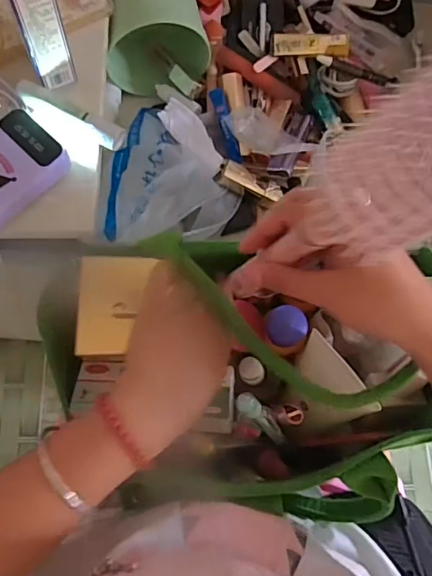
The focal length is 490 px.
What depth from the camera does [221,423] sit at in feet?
1.31

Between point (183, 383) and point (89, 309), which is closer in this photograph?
point (183, 383)

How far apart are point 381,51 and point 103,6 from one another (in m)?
0.30

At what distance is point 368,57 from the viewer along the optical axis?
1.704 ft

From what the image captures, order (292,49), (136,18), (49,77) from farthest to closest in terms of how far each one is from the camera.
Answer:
(292,49)
(136,18)
(49,77)

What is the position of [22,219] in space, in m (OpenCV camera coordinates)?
(-0.149, -0.053, 0.362)

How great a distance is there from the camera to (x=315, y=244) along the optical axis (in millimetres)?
294

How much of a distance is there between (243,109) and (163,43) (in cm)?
12.6

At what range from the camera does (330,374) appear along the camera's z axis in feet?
1.34

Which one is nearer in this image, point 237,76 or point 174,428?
point 174,428

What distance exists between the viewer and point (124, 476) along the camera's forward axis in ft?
1.04

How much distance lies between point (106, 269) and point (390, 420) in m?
0.28

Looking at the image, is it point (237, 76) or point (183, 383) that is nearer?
point (183, 383)

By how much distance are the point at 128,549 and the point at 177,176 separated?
29.2 cm

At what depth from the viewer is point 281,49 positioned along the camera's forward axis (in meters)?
0.49

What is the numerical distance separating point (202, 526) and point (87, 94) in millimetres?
346

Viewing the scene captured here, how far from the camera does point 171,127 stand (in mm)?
461

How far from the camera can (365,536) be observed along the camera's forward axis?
424 millimetres

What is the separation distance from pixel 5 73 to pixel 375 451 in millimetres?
434

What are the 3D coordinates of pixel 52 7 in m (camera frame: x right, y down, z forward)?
(-0.116, -0.198, 0.319)

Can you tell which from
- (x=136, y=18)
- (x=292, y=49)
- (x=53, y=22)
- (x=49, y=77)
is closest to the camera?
(x=53, y=22)

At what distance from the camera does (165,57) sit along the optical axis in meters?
0.52

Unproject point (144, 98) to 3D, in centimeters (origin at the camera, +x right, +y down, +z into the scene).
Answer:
(-7.8, -20.8, 51.2)
